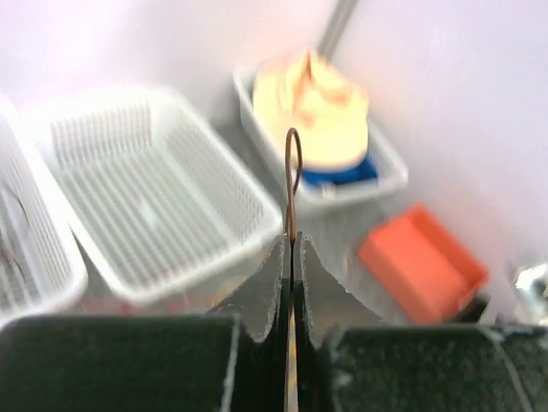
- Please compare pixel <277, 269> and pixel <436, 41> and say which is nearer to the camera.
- Pixel <277, 269>.
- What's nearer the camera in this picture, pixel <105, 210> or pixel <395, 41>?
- Pixel <105, 210>.
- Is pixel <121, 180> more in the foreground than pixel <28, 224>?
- No.
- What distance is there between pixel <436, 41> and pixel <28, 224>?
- Roughly 726 mm.
